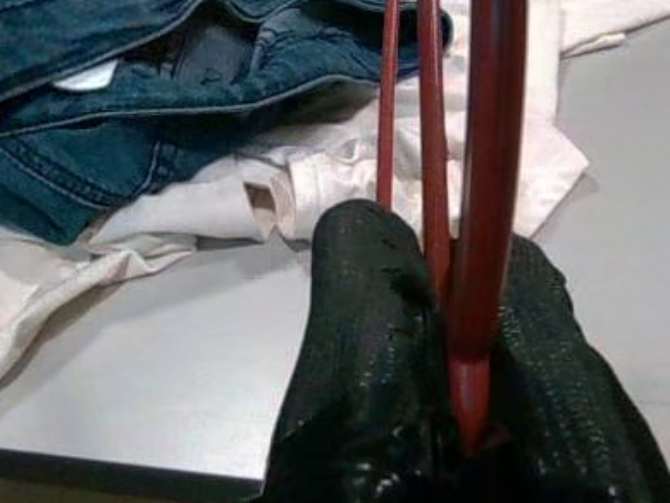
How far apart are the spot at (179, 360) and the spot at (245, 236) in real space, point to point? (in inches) 2.7 in.
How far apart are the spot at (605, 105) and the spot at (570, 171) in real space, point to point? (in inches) 3.8 in.
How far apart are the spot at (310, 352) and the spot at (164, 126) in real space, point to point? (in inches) 10.3 in.
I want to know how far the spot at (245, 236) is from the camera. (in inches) 12.4 in.
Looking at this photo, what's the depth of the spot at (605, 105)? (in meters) 0.385 m.
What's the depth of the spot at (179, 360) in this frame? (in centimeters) 26.7 cm.
